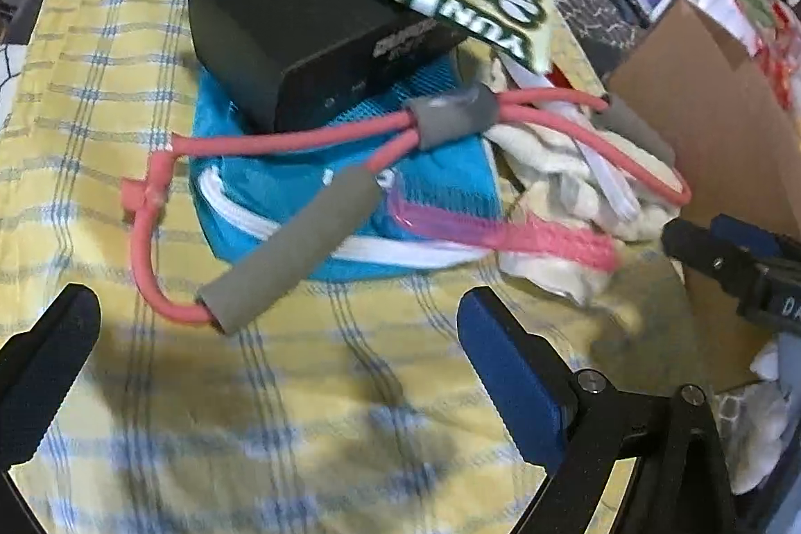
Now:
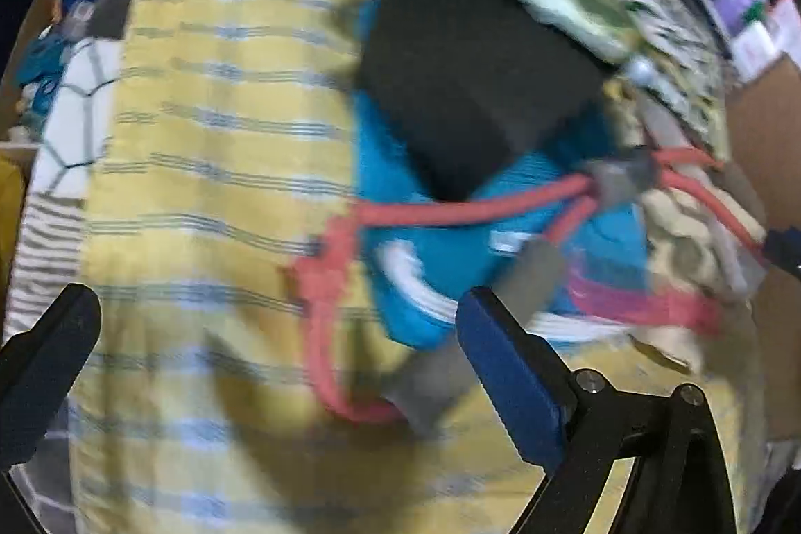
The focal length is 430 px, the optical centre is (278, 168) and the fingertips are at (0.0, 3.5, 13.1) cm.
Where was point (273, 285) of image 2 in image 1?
[113, 208]
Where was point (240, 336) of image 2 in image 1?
[83, 243]
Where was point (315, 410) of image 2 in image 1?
[142, 308]
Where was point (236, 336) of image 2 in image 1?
[81, 243]
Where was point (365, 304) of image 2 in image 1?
[195, 229]
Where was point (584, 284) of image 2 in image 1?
[418, 211]
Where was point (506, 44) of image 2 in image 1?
[301, 1]
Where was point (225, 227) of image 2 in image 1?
[83, 167]
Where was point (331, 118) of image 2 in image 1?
[179, 87]
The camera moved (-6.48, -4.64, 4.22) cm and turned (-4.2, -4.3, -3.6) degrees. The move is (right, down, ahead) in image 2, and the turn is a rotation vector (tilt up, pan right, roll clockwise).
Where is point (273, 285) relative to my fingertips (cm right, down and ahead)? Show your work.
Same point in image 1: (113, 208)
Lens distortion: too large to triangulate
Estimated depth ~ 16.7 cm
Right of the camera ~ -0.2 cm
Down from the camera ~ 4.7 cm
Offset = (right, down, depth) - fingertips = (-0.2, 4.7, 16.7) - (0.0, 3.5, 13.1) = (-0.2, 1.2, 3.6) cm
Between the fingers? no
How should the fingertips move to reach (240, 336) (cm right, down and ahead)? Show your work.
Same point in image 1: (83, 243)
Lens distortion: large, but it mostly cancels out here
Corrected for the turn = (83, 243) rotated by (4.2, 4.3, 3.6) degrees = (119, 198)
Disparity in y = 198 - 336 = -138 px
Pixels from centre = 198 - 168 = 30 px
Depth = (focal length * move down - pixels from centre * move ahead) / disparity = (430 * (-4.64) - 30 * 4.22) / (-138) = (-1995.2 - 126.6) / (-138) = -2121.8 / (-138) = 15.4 cm
Right of the camera ~ -1.4 cm
Down from the camera ~ 6.4 cm
Offset = (right, down, depth) - fingertips = (-1.4, 6.4, 15.4) - (0.0, 3.5, 13.1) = (-1.4, 2.9, 2.3) cm
Between the fingers? no
